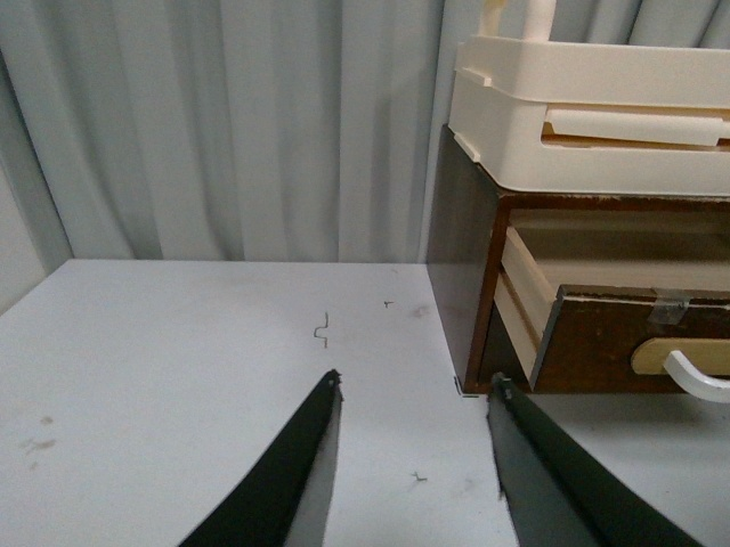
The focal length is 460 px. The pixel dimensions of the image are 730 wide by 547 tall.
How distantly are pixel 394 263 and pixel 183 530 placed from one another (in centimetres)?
46.4

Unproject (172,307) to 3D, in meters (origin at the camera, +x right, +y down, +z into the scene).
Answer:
(-0.251, 0.035, 0.594)

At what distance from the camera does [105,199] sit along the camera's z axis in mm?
641

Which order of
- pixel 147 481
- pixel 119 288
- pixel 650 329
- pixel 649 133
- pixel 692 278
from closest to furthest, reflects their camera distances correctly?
1. pixel 650 329
2. pixel 649 133
3. pixel 147 481
4. pixel 692 278
5. pixel 119 288

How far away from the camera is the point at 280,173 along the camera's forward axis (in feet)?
2.048

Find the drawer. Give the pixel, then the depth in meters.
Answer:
(599, 343), 0.272 meters

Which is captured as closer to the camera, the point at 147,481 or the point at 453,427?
the point at 147,481

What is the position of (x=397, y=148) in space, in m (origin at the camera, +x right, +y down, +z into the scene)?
(0.044, -0.176, 0.611)

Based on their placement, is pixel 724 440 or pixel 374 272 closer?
pixel 724 440

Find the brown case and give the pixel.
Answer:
(462, 252)

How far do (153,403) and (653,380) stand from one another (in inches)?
16.99

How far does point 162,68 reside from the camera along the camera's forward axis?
543 millimetres

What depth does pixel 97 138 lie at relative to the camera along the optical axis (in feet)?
1.961

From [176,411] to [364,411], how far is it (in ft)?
0.606

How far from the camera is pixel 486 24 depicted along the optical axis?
46.4 centimetres

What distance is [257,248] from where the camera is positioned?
2.252ft

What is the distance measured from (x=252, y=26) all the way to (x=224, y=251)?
315 mm

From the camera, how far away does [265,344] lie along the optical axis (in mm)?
535

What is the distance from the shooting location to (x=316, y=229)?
676mm
